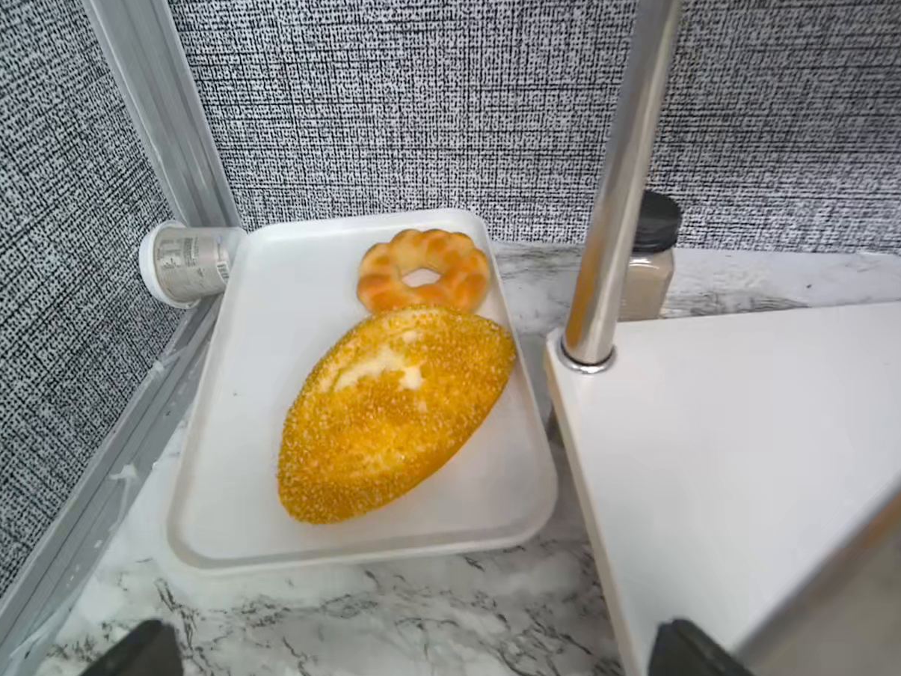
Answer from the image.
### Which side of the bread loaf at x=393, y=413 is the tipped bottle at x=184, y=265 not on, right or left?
right

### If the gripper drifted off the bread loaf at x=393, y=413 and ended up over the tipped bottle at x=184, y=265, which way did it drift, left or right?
left

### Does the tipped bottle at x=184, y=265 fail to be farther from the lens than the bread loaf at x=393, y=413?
no

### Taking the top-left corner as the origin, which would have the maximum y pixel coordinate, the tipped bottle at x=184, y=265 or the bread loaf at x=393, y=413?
the bread loaf

